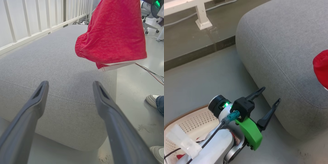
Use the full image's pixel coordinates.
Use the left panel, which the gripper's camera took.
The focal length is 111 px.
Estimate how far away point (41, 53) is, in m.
0.510
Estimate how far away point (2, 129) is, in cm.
57.0
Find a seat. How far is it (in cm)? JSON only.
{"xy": [49, 68], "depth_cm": 42.2}
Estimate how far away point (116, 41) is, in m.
0.211
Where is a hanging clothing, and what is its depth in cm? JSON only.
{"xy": [114, 36], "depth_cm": 21.1}
